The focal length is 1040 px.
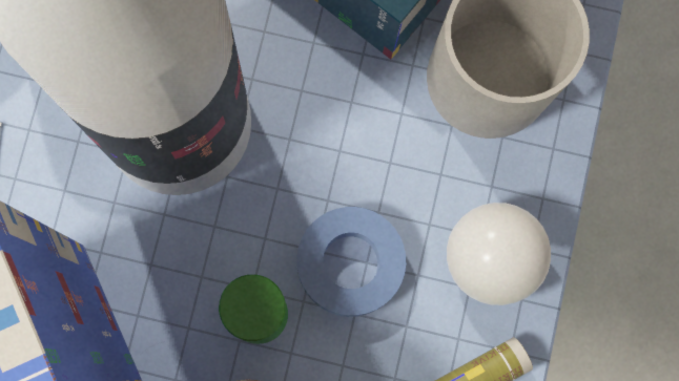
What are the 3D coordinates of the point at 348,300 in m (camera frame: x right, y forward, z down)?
(0.005, 0.582, 0.062)

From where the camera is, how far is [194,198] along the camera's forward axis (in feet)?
1.996

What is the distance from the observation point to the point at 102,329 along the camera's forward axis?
1.766ft

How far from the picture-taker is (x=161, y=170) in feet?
1.744

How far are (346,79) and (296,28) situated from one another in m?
0.043

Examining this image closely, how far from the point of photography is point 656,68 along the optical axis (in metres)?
1.541

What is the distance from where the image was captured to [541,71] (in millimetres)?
623

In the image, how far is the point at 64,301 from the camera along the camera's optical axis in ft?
1.556

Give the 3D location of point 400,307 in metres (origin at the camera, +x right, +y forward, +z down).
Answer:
(0.035, 0.601, 0.067)

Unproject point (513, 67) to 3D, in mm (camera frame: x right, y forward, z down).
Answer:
(103, 623, -73)

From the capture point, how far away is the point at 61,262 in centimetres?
50.9

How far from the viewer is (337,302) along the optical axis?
582 mm

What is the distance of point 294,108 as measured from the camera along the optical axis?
2.032 feet
